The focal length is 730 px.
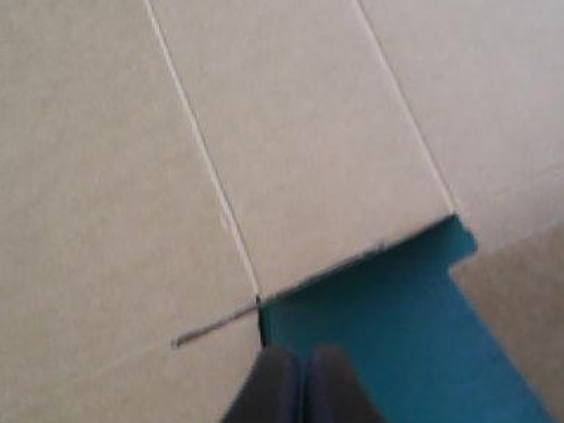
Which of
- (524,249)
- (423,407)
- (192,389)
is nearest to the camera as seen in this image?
(524,249)

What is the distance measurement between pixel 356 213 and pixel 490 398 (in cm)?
9.3

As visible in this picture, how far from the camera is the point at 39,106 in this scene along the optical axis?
41.0 cm

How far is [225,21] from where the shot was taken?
360 millimetres

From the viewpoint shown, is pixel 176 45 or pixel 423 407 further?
pixel 176 45

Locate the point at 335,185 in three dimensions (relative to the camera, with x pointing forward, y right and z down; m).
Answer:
(0.327, 0.024, -0.012)

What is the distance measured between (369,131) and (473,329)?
0.095m

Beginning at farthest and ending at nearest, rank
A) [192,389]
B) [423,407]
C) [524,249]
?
1. [192,389]
2. [423,407]
3. [524,249]

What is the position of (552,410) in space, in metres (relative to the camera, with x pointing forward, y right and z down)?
(0.268, 0.098, 0.072)

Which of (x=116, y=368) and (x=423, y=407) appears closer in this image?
(x=423, y=407)

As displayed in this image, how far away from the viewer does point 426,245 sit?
30.6 cm

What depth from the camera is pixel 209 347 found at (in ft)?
1.149

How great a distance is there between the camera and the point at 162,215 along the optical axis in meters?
0.368

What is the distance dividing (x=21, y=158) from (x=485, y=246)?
0.260 meters

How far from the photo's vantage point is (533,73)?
0.292 metres

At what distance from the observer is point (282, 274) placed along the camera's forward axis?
13.21 inches

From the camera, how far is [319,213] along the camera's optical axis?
1.081ft

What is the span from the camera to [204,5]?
366 mm

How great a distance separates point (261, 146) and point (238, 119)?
1.8cm

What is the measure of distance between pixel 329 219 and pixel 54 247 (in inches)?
6.37

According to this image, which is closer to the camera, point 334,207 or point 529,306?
point 529,306

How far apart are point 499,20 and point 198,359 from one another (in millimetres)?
204

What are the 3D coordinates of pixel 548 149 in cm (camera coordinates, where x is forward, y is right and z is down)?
(28.6, 10.4, -2.4)
